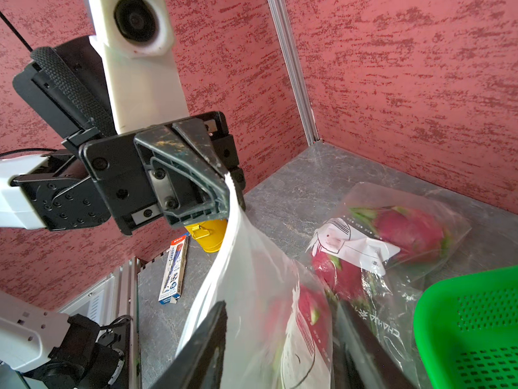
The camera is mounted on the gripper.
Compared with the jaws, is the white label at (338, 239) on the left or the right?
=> right
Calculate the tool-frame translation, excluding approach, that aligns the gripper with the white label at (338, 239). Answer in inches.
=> 3.7 inches right; 5.9 inches down
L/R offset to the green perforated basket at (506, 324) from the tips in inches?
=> 11.4 inches right
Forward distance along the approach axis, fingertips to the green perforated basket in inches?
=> around 4.7 inches
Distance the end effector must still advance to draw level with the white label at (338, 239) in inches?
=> around 9.3 inches
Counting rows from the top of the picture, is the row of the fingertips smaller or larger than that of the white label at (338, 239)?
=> larger
